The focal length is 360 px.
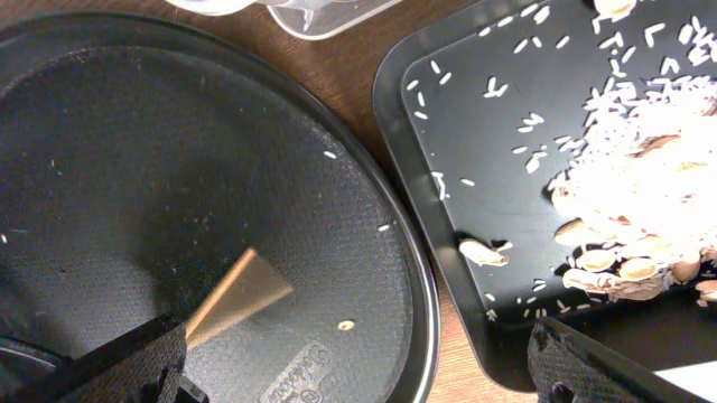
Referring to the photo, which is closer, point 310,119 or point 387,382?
point 310,119

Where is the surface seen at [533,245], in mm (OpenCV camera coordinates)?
(98, 25, 198)

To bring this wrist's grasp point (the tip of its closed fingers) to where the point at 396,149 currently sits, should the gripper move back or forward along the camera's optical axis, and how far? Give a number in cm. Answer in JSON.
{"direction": "forward", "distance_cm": 8.4}

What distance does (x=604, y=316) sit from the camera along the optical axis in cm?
20.0

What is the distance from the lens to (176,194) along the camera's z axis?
8.91 inches

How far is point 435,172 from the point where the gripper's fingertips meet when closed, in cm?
11.9

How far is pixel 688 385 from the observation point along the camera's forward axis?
8.29 inches

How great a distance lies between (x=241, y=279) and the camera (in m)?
0.24

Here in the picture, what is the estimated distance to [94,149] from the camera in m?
0.23

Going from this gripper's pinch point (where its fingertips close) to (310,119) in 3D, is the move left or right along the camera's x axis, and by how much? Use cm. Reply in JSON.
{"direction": "left", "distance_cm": 2.1}

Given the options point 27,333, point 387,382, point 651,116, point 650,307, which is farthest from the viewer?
point 27,333

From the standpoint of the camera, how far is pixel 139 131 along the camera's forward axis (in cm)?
21.5

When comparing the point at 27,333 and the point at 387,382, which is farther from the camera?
the point at 27,333

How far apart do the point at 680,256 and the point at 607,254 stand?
1.30 inches

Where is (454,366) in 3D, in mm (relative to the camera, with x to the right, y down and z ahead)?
(64, 108, 236)

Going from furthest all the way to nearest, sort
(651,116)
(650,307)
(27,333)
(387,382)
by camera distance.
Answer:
(27,333) > (387,382) > (650,307) > (651,116)

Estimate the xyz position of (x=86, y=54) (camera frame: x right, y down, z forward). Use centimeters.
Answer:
(-15.0, -8.2, 20.1)

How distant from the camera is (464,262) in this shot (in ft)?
0.68

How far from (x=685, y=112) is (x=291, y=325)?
24.4 cm

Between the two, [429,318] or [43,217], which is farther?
[43,217]

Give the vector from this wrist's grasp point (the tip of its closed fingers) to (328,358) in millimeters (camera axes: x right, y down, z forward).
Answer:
(-18, 75, 156)

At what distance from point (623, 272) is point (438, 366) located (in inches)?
4.81

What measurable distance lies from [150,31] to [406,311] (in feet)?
0.68

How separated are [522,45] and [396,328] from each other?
175 mm

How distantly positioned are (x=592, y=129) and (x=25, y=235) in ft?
1.21

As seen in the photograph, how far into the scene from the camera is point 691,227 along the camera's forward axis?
0.577 feet

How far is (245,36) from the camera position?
186 millimetres
